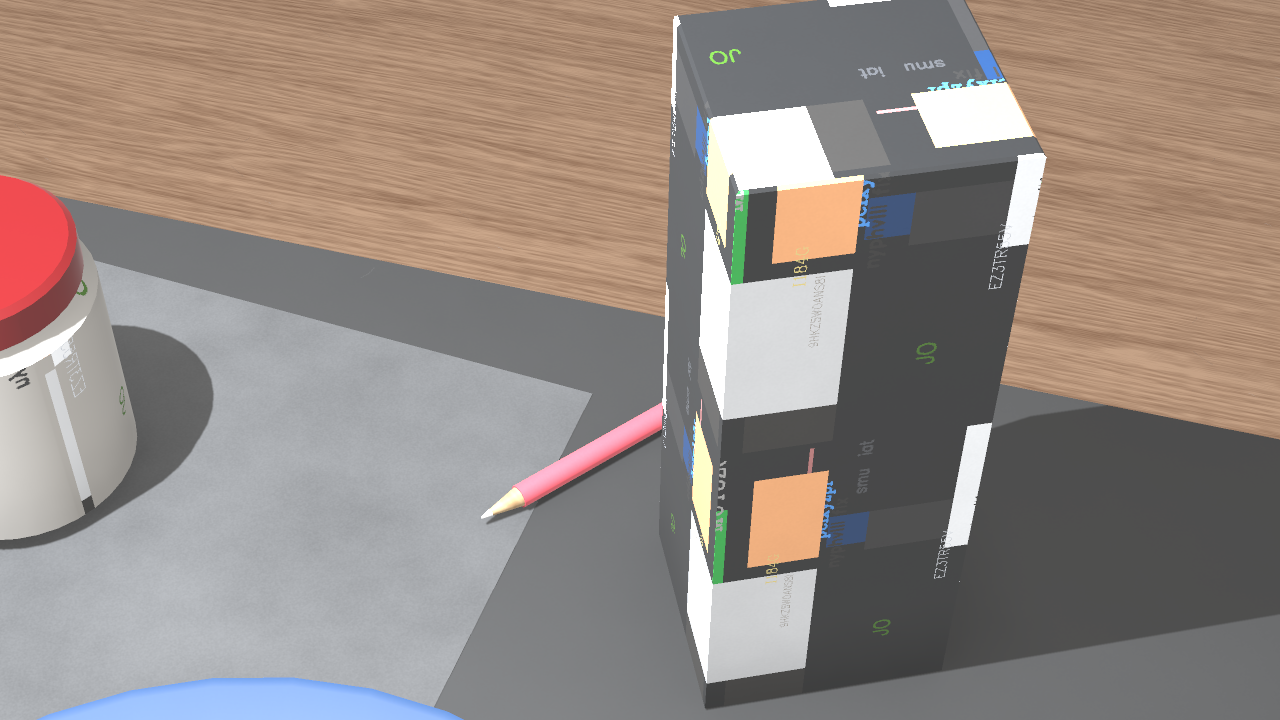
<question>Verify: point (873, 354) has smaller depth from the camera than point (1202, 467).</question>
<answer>yes</answer>
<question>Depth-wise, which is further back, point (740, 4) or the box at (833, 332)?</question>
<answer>point (740, 4)</answer>
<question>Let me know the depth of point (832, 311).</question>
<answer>48.3 cm</answer>
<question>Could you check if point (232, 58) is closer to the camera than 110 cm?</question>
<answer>no</answer>
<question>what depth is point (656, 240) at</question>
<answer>178.8 cm</answer>
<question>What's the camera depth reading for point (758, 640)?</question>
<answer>57.4 cm</answer>
